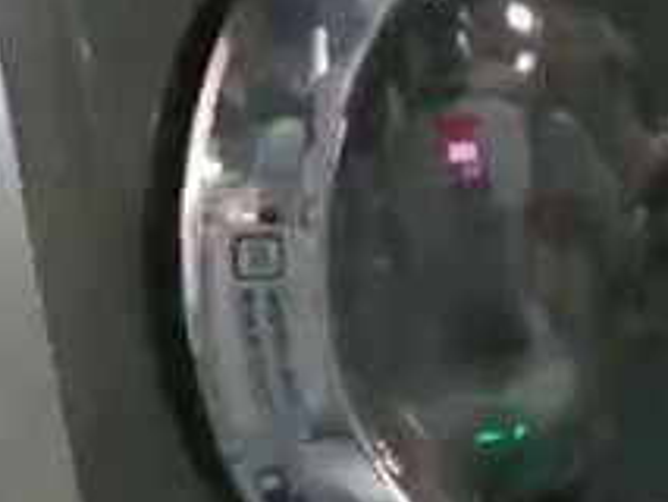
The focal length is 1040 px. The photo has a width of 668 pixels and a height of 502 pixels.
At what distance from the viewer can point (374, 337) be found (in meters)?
0.600

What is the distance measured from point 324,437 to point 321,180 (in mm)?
136

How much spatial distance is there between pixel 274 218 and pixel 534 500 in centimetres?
24.8

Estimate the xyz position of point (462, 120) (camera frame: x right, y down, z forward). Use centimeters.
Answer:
(7.7, -7.6, 61.5)

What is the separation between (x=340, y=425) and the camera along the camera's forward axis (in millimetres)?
555

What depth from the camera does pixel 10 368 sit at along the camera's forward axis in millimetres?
1389

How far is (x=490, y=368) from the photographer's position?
62.7cm

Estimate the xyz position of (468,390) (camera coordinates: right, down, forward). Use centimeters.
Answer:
(8.3, 8.6, 62.5)

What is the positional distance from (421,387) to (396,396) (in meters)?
0.018

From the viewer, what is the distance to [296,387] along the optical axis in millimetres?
548

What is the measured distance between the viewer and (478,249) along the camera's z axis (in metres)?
0.621

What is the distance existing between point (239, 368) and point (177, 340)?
36 millimetres

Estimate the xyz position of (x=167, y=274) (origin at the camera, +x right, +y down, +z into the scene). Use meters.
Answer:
(-0.085, 0.013, 0.551)

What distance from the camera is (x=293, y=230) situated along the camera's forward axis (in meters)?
0.542

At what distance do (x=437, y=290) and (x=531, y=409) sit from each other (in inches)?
3.88

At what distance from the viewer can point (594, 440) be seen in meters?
0.642

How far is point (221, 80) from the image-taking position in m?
0.545

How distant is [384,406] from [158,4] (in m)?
0.251
